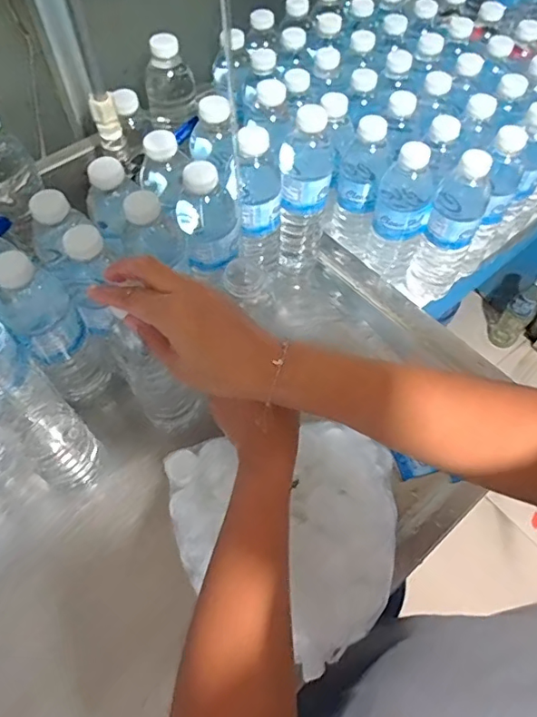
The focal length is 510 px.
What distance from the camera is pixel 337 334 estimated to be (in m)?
0.615

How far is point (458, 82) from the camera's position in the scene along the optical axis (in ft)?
2.125

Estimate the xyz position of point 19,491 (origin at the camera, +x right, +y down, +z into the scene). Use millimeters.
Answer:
(-274, 146, 556)

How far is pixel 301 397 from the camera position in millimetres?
357

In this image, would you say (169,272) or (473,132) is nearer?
(169,272)

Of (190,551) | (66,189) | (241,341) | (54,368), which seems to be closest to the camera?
(241,341)

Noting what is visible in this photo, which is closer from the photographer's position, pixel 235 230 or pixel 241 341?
pixel 241 341

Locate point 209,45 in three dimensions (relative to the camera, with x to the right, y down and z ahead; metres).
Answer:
(-0.085, -0.446, 0.721)

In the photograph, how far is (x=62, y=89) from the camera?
2.054 ft

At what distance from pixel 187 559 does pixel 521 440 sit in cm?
28.8

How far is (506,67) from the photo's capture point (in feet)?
2.161

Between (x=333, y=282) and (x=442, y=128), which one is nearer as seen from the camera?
(x=442, y=128)

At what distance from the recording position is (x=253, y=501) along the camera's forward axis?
13.91 inches

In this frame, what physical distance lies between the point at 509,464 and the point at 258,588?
0.602ft

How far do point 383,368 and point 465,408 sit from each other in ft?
0.196

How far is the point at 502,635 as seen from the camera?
303 mm

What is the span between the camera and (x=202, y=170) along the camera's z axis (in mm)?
459

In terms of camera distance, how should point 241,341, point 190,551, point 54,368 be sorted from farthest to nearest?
point 54,368 > point 190,551 > point 241,341

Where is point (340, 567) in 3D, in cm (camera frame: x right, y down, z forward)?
(5.9, 17.1, 41.4)

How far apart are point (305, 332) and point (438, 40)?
16.01 inches

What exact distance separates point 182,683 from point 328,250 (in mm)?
528

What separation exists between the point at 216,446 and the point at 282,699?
231 mm

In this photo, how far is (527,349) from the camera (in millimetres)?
1596
